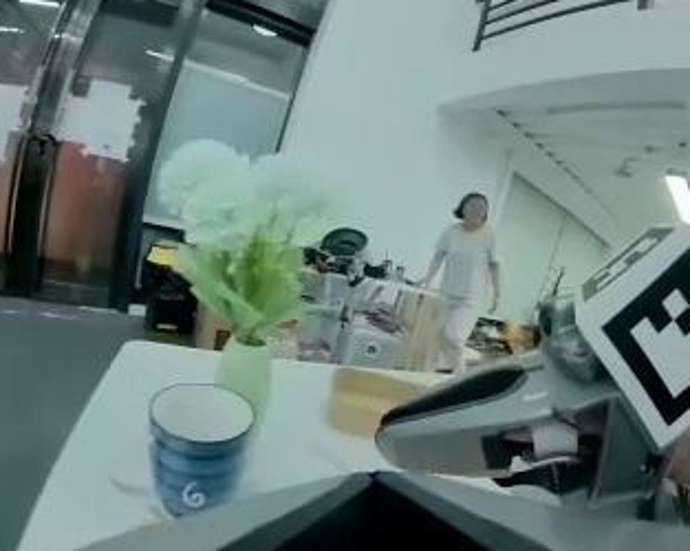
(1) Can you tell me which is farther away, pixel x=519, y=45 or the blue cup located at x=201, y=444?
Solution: pixel x=519, y=45
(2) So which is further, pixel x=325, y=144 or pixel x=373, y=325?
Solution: pixel x=325, y=144
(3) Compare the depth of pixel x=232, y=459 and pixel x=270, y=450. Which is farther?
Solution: pixel x=270, y=450
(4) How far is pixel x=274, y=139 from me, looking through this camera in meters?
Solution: 2.67
